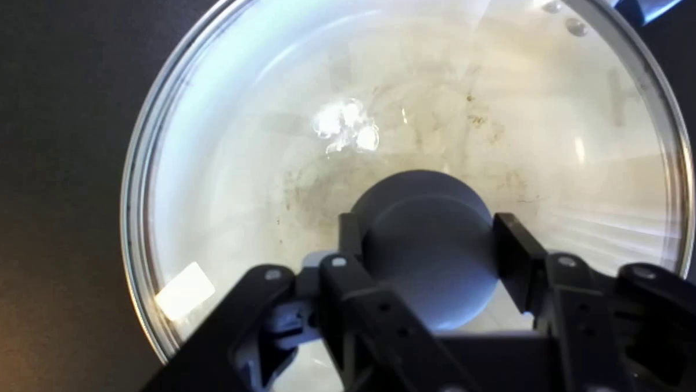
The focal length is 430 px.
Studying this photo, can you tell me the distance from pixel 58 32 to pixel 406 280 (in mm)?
266

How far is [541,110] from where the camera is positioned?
25.6 centimetres

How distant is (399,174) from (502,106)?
4.72 inches

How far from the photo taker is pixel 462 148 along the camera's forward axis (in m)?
0.27

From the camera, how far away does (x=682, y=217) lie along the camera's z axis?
214 mm

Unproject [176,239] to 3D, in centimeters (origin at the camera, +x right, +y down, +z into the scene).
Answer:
(-9.1, 2.3, 22.6)

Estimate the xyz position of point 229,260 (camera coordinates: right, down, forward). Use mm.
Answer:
(-68, 37, 243)

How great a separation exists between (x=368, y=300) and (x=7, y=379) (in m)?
0.32

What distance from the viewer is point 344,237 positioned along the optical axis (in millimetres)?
146

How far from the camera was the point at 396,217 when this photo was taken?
163 mm

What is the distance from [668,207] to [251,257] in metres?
0.23

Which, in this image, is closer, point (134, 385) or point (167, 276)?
point (167, 276)

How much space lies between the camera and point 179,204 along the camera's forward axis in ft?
0.73

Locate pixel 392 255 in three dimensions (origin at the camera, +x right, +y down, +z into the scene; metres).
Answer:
(0.017, 0.022, 0.160)

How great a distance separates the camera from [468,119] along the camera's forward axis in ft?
0.87

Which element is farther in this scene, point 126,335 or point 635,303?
point 126,335

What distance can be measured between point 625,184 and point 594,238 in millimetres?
35

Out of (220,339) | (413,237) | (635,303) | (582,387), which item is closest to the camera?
(582,387)

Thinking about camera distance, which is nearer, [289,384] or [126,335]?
[289,384]

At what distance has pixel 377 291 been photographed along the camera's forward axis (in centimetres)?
10.3

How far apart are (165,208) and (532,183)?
0.21 m

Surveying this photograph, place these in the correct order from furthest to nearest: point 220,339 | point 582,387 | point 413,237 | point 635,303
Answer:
point 413,237
point 635,303
point 220,339
point 582,387

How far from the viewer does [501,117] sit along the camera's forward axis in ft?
0.87
